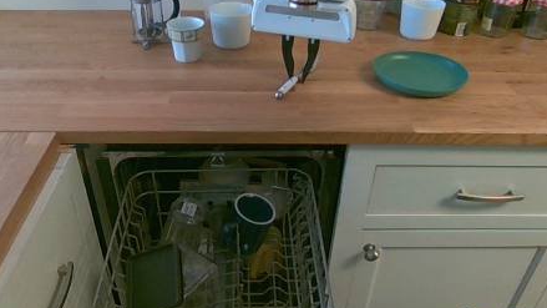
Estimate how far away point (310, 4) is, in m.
0.897
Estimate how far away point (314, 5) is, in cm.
90.1
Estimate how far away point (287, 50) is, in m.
0.981
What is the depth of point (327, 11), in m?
0.905
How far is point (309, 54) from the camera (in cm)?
96.8
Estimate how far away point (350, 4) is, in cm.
88.2
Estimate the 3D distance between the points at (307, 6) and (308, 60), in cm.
10.6
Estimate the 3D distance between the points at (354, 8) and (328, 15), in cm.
4.8
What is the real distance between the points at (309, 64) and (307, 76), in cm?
2.7
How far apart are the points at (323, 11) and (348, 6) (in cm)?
4.9
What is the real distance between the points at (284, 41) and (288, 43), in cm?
0.8
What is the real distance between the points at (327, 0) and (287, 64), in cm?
15.5
